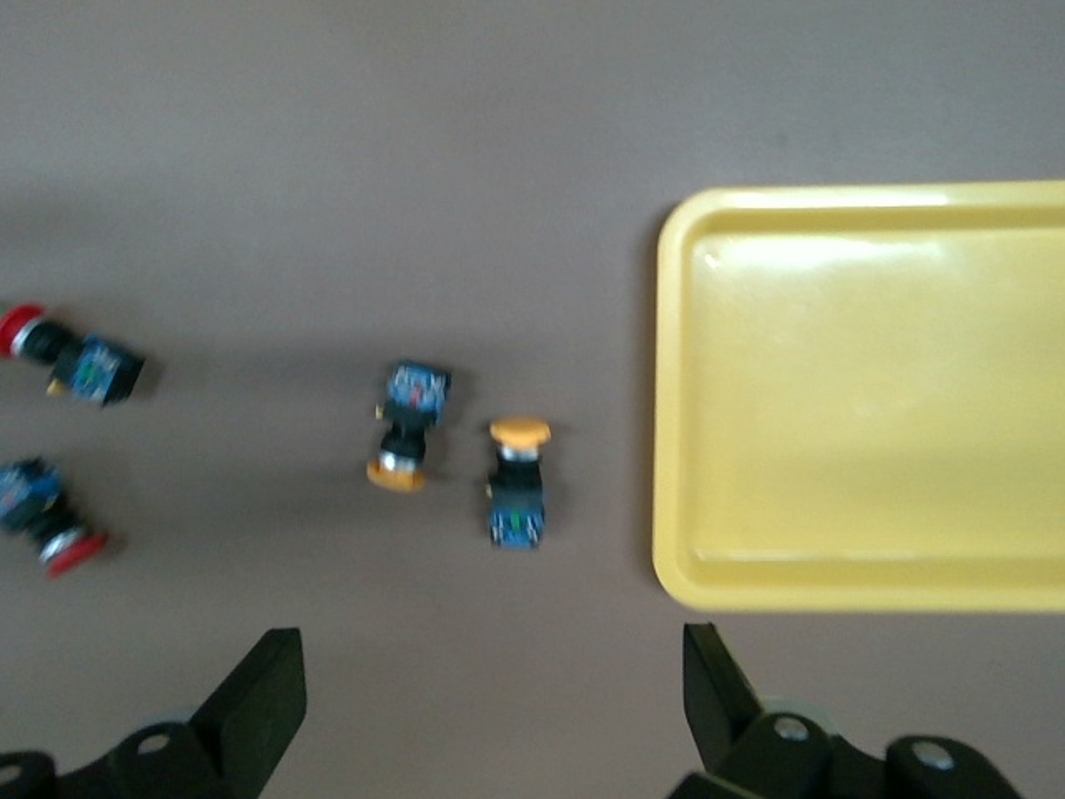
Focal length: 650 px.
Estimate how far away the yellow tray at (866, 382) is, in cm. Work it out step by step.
Real size ~ 26.7 cm
Edge pixels: (858, 187), (858, 611)
Size in pixels = 611 - 187 = 424 px
Depth = focal length * real size / size in pixels = 650 * 26.7 / 424 = 40.9 cm
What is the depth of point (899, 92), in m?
0.38
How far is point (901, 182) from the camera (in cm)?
39.3
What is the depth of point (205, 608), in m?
0.47
